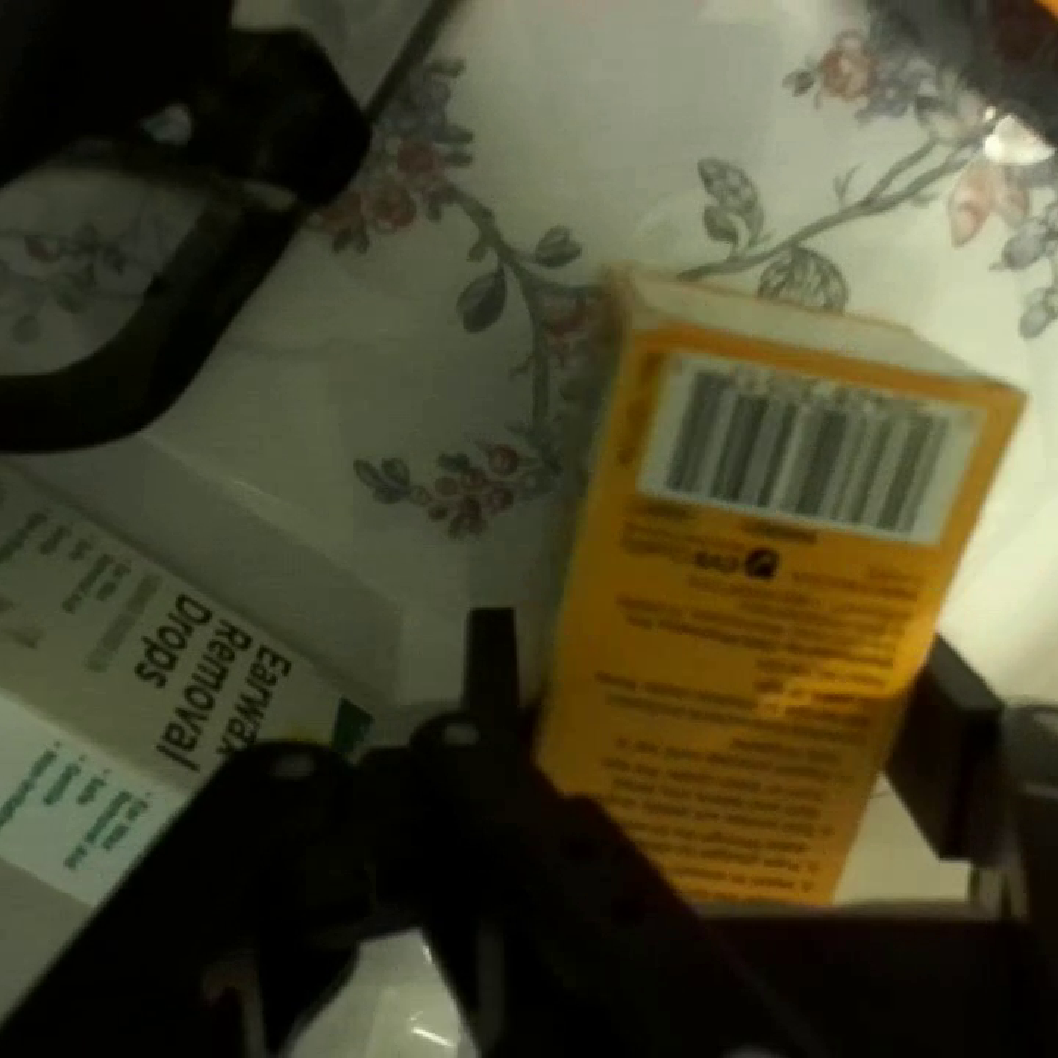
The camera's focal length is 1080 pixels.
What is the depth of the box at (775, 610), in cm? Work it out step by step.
Actual span ≈ 4.8 cm
Edges: (568, 565), (931, 644)
Span in pixels = √((931 - 568)² + (644 - 565)²) = 371 px
Depth = focal length × actual span / span in pixels = 1080 × 4.8 / 371 = 14.0 cm
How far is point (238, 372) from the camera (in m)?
0.17
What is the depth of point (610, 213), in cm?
16.2
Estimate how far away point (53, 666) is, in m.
0.15
